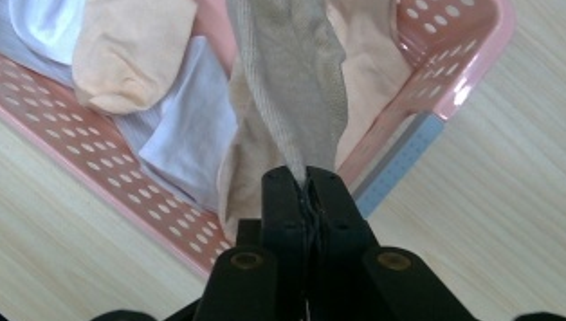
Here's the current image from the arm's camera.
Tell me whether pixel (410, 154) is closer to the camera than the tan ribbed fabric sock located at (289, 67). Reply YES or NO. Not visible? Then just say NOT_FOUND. NO
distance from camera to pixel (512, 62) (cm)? About 28.6 cm
